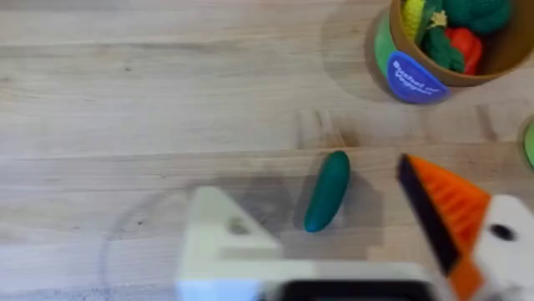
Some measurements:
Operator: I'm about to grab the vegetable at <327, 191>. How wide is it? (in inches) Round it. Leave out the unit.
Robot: 1
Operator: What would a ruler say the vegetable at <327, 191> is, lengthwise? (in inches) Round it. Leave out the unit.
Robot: 3
